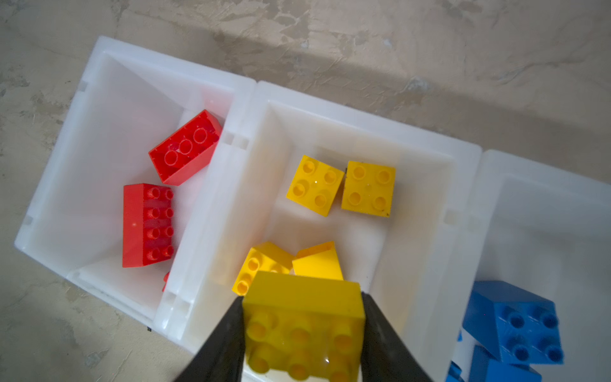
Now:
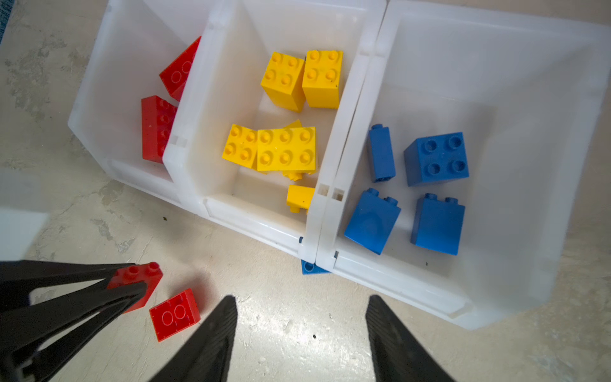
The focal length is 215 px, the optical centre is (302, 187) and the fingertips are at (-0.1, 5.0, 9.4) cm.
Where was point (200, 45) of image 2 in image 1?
[214, 163]
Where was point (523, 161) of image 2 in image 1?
out of view
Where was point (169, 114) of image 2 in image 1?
[161, 206]
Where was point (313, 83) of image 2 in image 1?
[356, 208]
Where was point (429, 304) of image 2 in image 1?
out of view
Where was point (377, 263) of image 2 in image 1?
out of view
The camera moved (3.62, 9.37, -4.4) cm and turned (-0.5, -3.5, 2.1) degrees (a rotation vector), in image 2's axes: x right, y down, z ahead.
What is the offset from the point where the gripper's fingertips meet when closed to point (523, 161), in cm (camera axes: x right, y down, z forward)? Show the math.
Match in image 1: out of view, so can't triangulate
Depth by eye: about 14.0 cm
Right of the camera = (x - centre x) * depth / focal length = (523 - 302) * 14.0 / 215 = 14.4 cm
Down from the camera = (y - centre y) * depth / focal length = (161 - 187) * 14.0 / 215 = -1.7 cm
From the fingertips = (right, down, depth) - fingertips = (14.4, -1.7, 14.0) - (-0.1, 5.0, 9.4) = (14.5, -6.7, 4.6) cm
Between the fingers? no
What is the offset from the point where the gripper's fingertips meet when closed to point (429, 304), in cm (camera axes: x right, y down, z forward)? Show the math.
Match in image 1: out of view, so can't triangulate
Depth by eye: about 15.7 cm
Right of the camera: about 9.3 cm
Down from the camera: about 8.0 cm
From the fingertips = (right, down, depth) - fingertips = (9.3, 8.0, 15.7) - (-0.1, 5.0, 9.4) = (9.4, 3.0, 6.3) cm
Between the fingers? no
